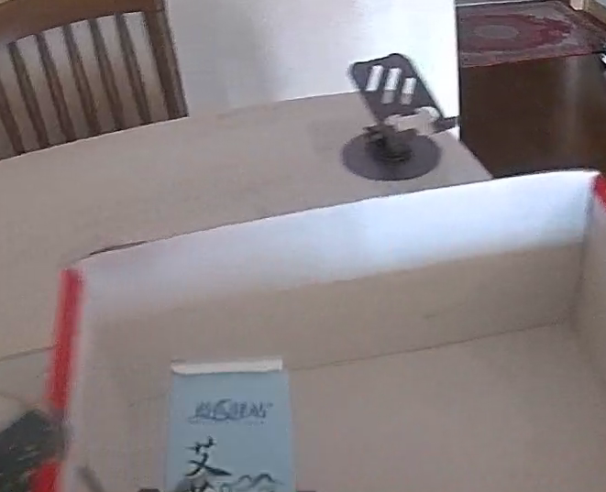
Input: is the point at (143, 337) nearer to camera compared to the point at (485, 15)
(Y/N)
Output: Y
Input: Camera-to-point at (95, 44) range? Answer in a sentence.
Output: Relative to the camera, the point at (95, 44) sits at a depth of 1.22 m.
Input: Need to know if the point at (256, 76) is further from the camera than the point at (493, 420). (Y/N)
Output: Y
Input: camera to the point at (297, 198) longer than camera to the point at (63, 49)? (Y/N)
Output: N
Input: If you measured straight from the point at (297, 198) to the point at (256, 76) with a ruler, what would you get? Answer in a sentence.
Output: The 3D distance between the point at (297, 198) and the point at (256, 76) comes to 0.88 m.
